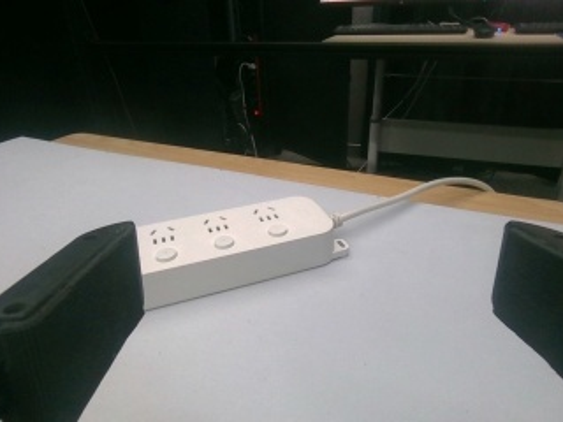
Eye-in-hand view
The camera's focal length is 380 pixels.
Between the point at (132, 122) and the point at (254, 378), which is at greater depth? the point at (132, 122)
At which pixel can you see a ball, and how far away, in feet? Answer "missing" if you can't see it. missing
